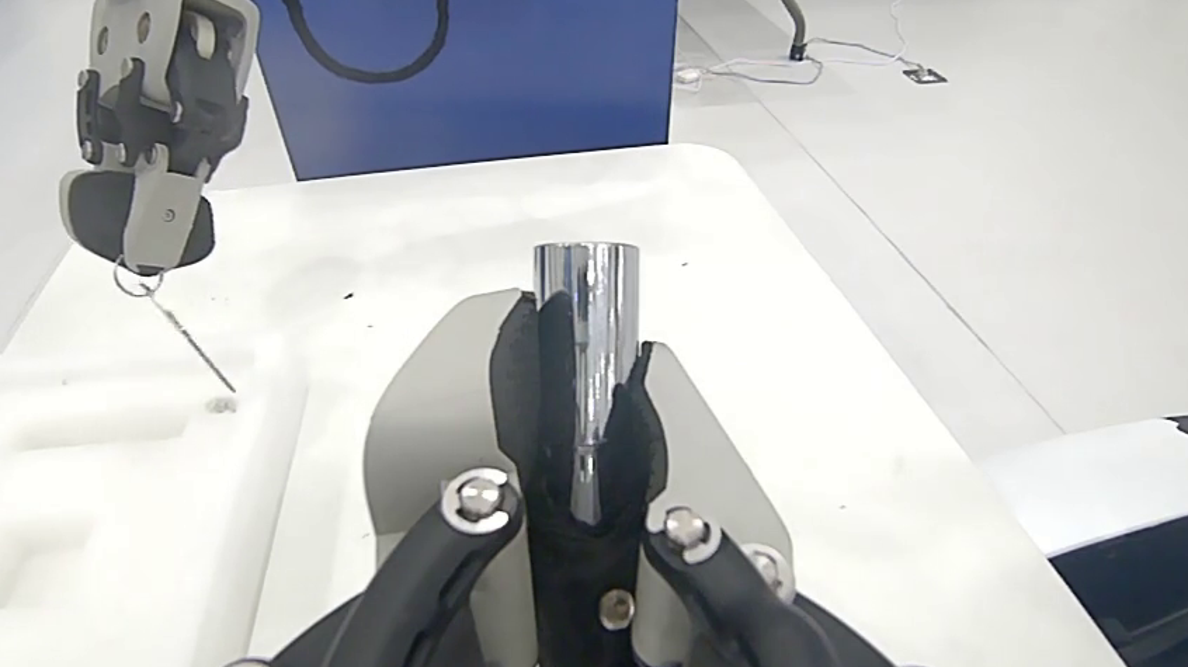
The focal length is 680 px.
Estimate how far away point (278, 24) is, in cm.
61.3
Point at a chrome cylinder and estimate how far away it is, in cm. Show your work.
Pixel: (596, 275)
Edges: (586, 243), (586, 523)
Apparent size = 523 - 243 = 280 px
True size ≈ 5.2 cm
Depth = focal length * true size / apparent size = 680 * 5.2 / 280 = 12.6 cm
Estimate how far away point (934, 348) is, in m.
1.37
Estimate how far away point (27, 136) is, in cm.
211.7
